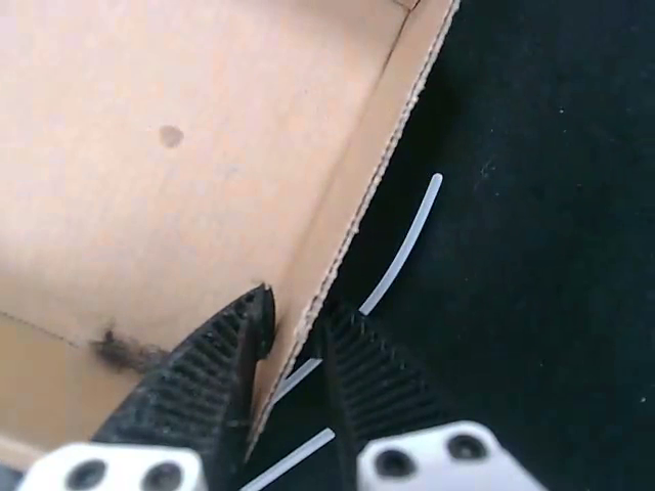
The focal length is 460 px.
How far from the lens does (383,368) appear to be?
100 mm

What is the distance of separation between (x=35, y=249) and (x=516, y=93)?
163 mm

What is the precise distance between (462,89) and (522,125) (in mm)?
25

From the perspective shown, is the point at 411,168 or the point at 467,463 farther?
the point at 411,168

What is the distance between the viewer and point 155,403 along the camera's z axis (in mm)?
90

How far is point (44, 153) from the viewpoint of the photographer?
0.463 feet

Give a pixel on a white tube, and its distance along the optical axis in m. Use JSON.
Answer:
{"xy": [404, 244], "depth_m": 0.156}

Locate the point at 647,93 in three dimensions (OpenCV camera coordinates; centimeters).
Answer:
(11.7, -5.2, 16.7)

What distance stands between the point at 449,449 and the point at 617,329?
0.12 m

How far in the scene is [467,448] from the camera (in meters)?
0.08

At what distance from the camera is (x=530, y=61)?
16.1cm

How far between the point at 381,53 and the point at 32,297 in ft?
0.43

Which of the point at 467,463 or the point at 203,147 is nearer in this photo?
the point at 467,463

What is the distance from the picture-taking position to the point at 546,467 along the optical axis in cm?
16.4

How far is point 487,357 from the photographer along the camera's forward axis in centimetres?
16.1

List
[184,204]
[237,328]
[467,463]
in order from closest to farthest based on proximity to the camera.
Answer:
[467,463], [237,328], [184,204]

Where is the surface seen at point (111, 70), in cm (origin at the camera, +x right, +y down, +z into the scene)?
(-6.4, -5.2, 14.3)

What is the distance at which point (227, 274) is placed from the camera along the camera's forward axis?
14.9 cm
